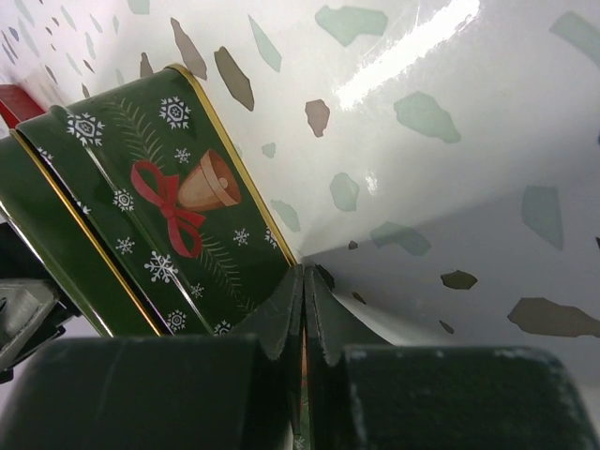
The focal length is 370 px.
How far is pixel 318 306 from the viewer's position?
0.10m

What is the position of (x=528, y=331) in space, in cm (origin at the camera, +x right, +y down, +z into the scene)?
(5.5, 2.5, 9.1)

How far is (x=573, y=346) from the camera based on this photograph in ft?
0.28

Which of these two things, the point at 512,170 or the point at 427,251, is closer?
the point at 512,170

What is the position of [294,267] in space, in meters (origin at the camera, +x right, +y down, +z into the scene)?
(-0.005, 0.014, 0.140)

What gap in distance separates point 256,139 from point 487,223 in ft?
0.26

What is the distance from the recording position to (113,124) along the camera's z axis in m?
0.11

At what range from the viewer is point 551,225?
0.239 feet

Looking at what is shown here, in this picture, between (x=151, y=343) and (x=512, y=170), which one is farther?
(x=512, y=170)

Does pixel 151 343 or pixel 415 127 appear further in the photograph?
pixel 415 127

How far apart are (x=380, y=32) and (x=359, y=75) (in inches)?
0.42

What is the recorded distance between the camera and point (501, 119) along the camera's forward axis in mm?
69

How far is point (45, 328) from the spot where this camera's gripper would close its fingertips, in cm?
24.5

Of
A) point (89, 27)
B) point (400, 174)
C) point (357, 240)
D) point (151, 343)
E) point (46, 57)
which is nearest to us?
point (151, 343)

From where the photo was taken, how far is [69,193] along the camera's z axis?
0.359 feet

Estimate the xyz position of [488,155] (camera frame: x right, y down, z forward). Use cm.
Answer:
(3.7, -1.5, 7.4)

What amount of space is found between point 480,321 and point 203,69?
0.12 metres

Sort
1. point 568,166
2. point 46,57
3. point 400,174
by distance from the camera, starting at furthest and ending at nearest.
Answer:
point 46,57
point 400,174
point 568,166

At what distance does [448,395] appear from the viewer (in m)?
0.03

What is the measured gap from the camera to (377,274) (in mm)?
121

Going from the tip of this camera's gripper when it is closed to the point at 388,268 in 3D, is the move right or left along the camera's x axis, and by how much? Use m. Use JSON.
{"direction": "right", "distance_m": 0.027}

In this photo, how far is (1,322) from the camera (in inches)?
9.09

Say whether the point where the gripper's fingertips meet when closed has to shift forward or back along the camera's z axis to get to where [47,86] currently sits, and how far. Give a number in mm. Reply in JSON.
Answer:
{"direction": "forward", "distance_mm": 118}

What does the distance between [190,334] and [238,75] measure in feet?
0.28

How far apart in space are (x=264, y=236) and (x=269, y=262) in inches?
0.40

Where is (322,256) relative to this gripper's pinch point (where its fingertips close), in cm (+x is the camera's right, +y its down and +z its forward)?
(0.7, -0.8, -1.2)

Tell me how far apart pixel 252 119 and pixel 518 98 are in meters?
0.08
